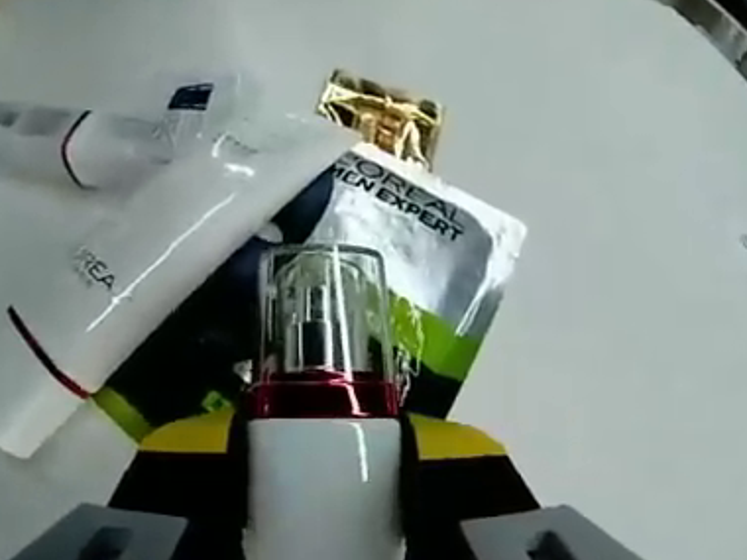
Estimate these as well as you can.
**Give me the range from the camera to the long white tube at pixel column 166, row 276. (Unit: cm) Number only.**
12.9

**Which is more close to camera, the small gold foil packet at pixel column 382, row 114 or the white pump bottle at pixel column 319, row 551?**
white pump bottle

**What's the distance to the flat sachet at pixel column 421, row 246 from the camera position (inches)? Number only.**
6.5

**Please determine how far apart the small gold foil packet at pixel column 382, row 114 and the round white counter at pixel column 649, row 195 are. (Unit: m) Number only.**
0.182

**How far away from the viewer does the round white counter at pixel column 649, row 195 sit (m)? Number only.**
0.207

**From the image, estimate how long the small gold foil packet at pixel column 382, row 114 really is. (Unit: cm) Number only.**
6.6

